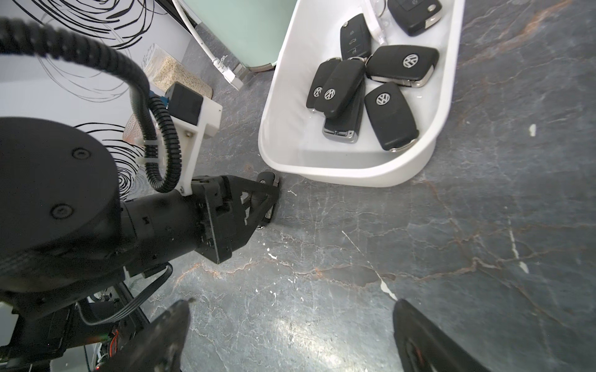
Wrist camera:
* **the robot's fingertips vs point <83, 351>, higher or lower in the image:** higher
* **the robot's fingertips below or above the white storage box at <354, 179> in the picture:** below
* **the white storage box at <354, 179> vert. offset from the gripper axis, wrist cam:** up by 2.4 centimetres
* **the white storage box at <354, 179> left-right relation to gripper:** right
